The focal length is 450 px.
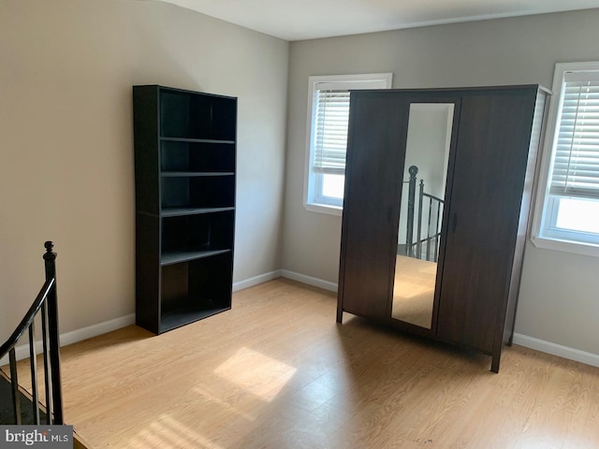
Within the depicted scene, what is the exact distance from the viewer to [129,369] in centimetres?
285

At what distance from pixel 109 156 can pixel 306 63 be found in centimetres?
216

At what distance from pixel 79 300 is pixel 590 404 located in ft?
11.0

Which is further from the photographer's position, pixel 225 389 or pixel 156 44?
pixel 156 44

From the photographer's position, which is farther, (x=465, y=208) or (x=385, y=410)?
(x=465, y=208)

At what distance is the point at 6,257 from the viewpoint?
275 cm

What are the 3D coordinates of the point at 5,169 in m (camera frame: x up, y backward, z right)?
(0.33, -2.68, -1.75)

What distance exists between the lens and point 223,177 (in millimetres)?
3779

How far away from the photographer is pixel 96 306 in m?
3.29

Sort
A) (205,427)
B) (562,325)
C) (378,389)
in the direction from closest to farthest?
(205,427) → (378,389) → (562,325)

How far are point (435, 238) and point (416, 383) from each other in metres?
1.01

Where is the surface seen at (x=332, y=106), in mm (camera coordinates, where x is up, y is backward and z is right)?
(1131, -4305, 317)

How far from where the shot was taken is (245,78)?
409 centimetres

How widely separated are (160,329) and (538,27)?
11.4 feet

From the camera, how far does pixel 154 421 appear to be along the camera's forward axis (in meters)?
2.36

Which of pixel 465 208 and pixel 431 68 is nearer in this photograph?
pixel 465 208

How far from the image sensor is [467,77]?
3.51 metres

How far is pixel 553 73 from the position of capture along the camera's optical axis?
3.14 metres

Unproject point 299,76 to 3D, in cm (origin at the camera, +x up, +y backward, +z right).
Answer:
(147, -446, 0)

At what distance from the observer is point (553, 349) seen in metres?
3.33

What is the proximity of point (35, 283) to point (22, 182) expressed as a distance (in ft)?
2.13

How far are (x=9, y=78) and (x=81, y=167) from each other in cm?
67

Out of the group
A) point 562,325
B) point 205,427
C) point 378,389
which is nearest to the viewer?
point 205,427
